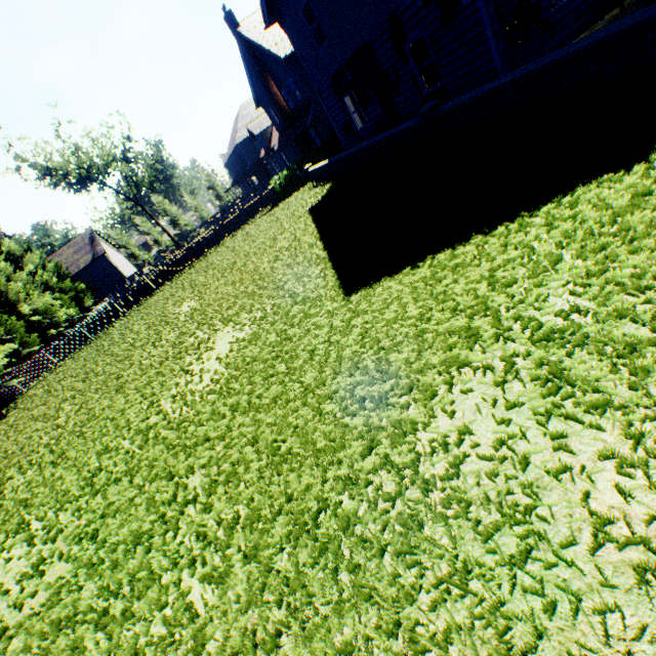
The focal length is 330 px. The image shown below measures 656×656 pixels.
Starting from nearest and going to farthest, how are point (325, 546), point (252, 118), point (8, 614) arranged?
point (325, 546)
point (8, 614)
point (252, 118)

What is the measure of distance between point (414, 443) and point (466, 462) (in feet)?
1.28

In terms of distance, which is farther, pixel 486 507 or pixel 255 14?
pixel 255 14

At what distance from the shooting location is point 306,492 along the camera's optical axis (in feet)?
8.40

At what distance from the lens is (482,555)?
5.63 ft

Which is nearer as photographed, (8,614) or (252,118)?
(8,614)

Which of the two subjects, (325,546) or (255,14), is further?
(255,14)

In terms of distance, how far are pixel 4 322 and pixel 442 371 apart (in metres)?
28.4

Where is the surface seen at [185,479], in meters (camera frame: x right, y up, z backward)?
(-1.62, -1.72, -3.72)

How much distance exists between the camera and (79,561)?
358 centimetres

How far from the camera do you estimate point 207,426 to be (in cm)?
419

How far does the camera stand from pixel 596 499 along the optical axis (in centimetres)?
163

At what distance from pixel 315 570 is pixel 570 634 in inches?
52.5

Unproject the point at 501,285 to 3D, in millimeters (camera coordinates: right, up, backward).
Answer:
(1660, 407, -3135)

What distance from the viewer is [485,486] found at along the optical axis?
1.91 metres

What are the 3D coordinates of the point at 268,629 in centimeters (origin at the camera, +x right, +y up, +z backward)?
(-36, -181, -197)

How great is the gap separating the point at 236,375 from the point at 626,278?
4.46 m

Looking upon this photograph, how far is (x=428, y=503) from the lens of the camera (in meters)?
2.03

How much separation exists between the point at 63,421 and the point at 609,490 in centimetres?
1148

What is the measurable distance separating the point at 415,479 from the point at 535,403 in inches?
35.9

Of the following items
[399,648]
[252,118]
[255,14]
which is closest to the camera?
[399,648]

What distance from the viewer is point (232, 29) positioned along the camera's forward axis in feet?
83.1

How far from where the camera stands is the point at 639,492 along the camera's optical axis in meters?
1.57
